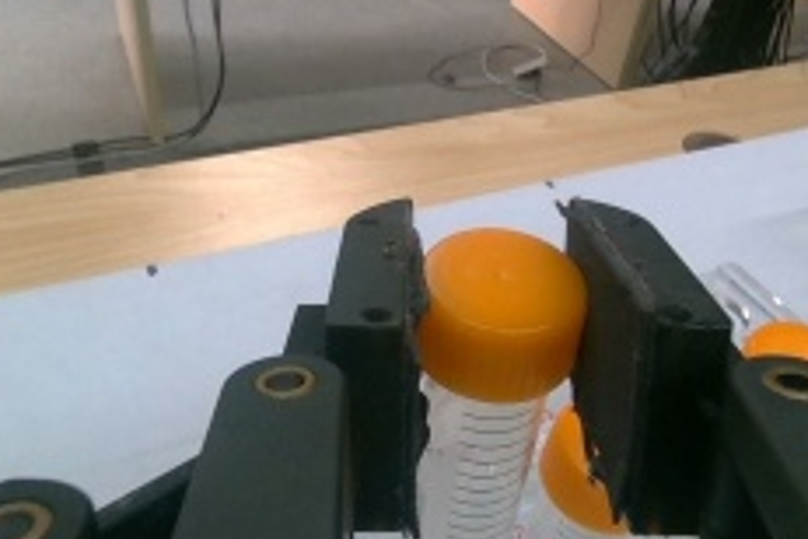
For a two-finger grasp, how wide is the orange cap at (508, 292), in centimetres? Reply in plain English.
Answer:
Side to side, the width of the orange cap at (508, 292) is about 1.9 cm.
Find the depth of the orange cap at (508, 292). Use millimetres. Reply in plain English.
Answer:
The camera is separated from the orange cap at (508, 292) by 98 mm.
